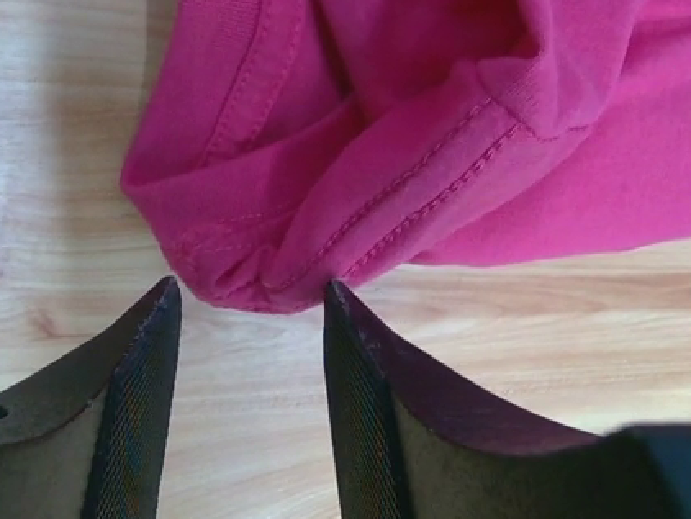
Operator: What's the horizontal offset of the pink cloth at 470,38 from the tool tip in this view?
1) 49 millimetres left 2) 49 millimetres right
Robot: 2) 49 millimetres right
Operator: How much approach distance remains between the fingertips and the pink cloth at 470,38?
1) 79 millimetres 2) 42 millimetres
Robot: 2) 42 millimetres
